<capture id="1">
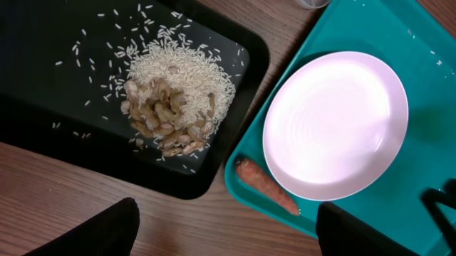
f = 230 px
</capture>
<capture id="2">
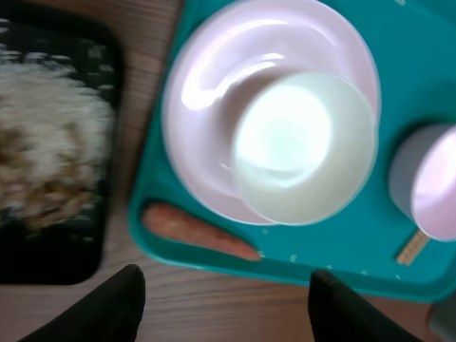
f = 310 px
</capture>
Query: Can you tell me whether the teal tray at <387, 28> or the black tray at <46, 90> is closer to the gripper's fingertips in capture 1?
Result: the black tray
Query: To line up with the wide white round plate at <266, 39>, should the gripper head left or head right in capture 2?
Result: right
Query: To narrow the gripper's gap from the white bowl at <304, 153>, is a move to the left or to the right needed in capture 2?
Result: right
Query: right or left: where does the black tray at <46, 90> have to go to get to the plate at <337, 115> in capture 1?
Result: right
